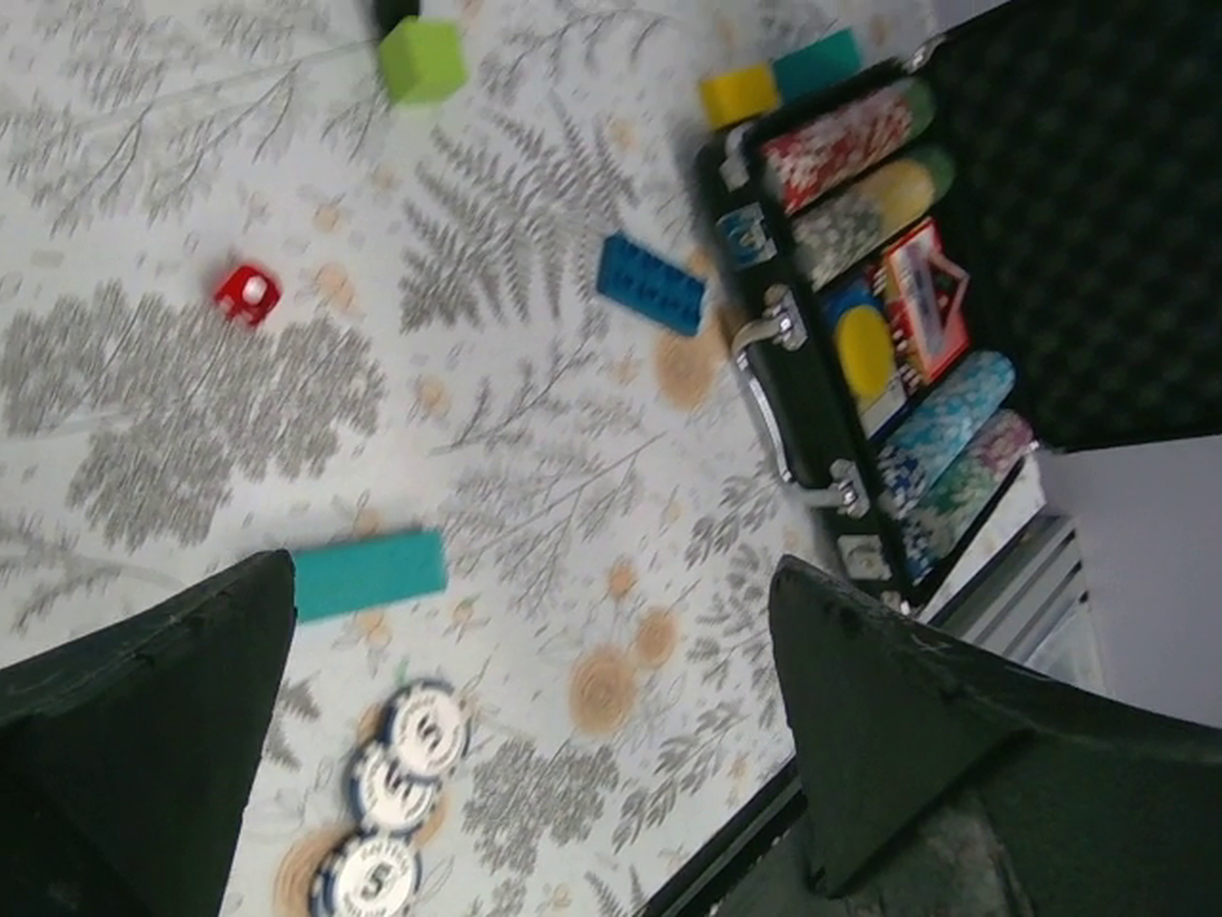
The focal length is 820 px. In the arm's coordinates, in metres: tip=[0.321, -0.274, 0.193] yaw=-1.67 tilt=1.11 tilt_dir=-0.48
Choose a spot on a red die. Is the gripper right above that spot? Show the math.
Red die: pixel (249, 295)
Where the gripper would land: (228, 563)
Offset right in the image ≈ -0.002 m
Offset up in the image ≈ 0.093 m
Image right, in the arm's axes = (cos(yaw), sin(yaw)) = (cos(-1.67), sin(-1.67)) = (-0.099, -0.995)
Image up, in the arm's axes = (-sin(yaw), cos(yaw)) = (0.995, -0.099)
Move = offset right × image right + offset up × image up = -0.002 × (-0.099, -0.995) + 0.093 × (0.995, -0.099) = (0.093, -0.007) m
Target = tip + move = (0.321, -0.274) + (0.093, -0.007) = (0.414, -0.281) m
Length of the move = √(0.093² + (-0.007)²) = 0.093 m
Lined up (within 0.02 m)? 0.093 ≥ 0.02, so no
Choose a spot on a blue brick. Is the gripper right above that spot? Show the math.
Blue brick: pixel (642, 281)
Where the gripper would land: (228, 563)
Offset right in the image ≈ 0.190 m
Offset up in the image ≈ 0.139 m
Image right, in the arm's axes = (cos(yaw), sin(yaw)) = (cos(-1.67), sin(-1.67)) = (-0.099, -0.995)
Image up, in the arm's axes = (-sin(yaw), cos(yaw)) = (0.995, -0.099)
Move = offset right × image right + offset up × image up = 0.190 × (-0.099, -0.995) + 0.139 × (0.995, -0.099) = (0.119, -0.203) m
Target = tip + move = (0.321, -0.274) + (0.119, -0.203) = (0.440, -0.477) m
Length of the move = √(0.119² + (-0.203)²) = 0.235 m
Lined up (within 0.02 m)? 0.235 ≥ 0.02, so no
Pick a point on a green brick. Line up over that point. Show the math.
Green brick: pixel (422, 58)
Where the gripper would land: (228, 563)
Offset right in the image ≈ 0.056 m
Offset up in the image ≈ 0.197 m
Image right, in the arm's axes = (cos(yaw), sin(yaw)) = (cos(-1.67), sin(-1.67)) = (-0.099, -0.995)
Image up, in the arm's axes = (-sin(yaw), cos(yaw)) = (0.995, -0.099)
Move = offset right × image right + offset up × image up = 0.056 × (-0.099, -0.995) + 0.197 × (0.995, -0.099) = (0.190, -0.075) m
Target = tip + move = (0.321, -0.274) + (0.190, -0.075) = (0.511, -0.349) m
Length of the move = √(0.190² + (-0.075)²) = 0.204 m
Lined up to begin with (within 0.02 m)? 0.204 ≥ 0.02, so no
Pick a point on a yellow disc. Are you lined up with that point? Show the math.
Yellow disc: pixel (862, 329)
Where the gripper would land: (228, 563)
Offset right in the image ≈ 0.326 m
Offset up in the image ≈ 0.130 m
Image right, in the arm's axes = (cos(yaw), sin(yaw)) = (cos(-1.67), sin(-1.67)) = (-0.099, -0.995)
Image up, in the arm's axes = (-sin(yaw), cos(yaw)) = (0.995, -0.099)
Move = offset right × image right + offset up × image up = 0.326 × (-0.099, -0.995) + 0.130 × (0.995, -0.099) = (0.097, -0.337) m
Target = tip + move = (0.321, -0.274) + (0.097, -0.337) = (0.418, -0.611) m
Length of the move = √(0.097² + (-0.337)²) = 0.351 m
Lined up (within 0.02 m)? 0.351 ≥ 0.02, so no
